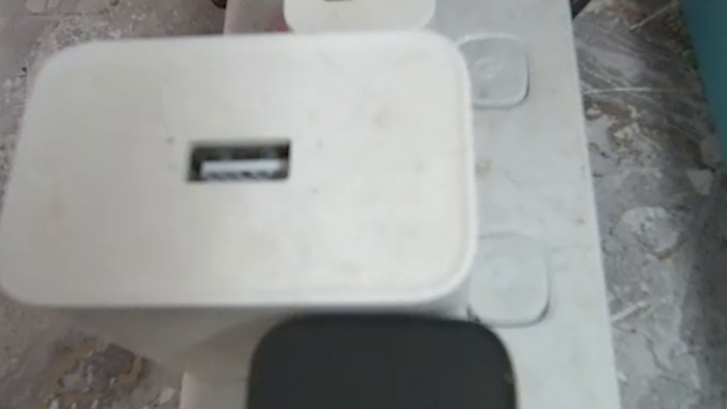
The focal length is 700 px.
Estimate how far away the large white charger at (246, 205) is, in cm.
7.5
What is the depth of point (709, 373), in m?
0.147
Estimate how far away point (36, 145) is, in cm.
7.9
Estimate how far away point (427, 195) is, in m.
0.072
